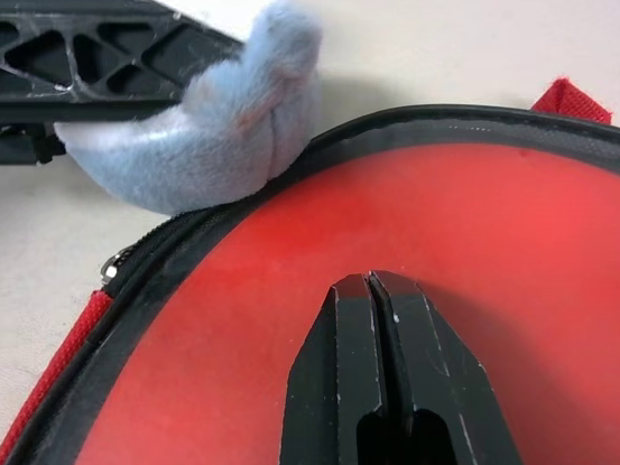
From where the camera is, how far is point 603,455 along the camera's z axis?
0.269 ft

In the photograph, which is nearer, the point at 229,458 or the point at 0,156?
the point at 229,458

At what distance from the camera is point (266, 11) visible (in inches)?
3.52

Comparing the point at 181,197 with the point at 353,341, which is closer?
the point at 353,341

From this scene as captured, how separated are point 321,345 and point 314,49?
6.2 centimetres

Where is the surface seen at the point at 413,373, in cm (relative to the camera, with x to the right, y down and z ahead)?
(1.5, 2.1, 6.4)

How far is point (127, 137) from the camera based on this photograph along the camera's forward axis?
0.348ft

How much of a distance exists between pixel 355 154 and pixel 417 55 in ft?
0.254

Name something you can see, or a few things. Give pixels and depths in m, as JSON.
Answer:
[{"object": "table tennis paddle", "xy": [502, 229], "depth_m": 0.113}]

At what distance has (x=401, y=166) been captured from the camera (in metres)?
0.127

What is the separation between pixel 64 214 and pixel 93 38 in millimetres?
86

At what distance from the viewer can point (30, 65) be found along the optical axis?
0.095 meters

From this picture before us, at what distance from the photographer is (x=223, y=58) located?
0.301 ft

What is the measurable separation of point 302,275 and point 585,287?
0.221 ft

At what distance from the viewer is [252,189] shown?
0.117m

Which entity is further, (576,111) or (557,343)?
(576,111)

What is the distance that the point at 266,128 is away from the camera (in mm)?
101

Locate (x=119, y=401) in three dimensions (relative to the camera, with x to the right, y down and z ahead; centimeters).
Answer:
(-4.3, 3.8, 9.8)
